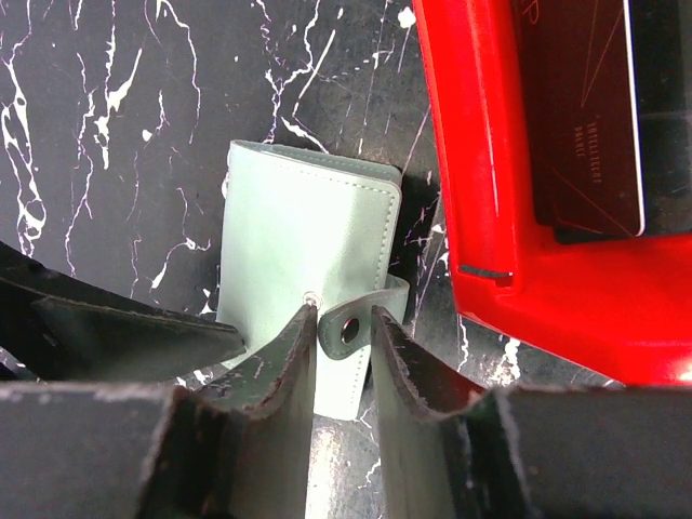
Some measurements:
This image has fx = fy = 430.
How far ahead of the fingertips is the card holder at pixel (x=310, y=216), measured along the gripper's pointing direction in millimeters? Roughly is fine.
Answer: about 31 mm
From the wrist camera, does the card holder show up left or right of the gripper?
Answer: left
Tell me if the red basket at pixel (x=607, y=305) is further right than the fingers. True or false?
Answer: true
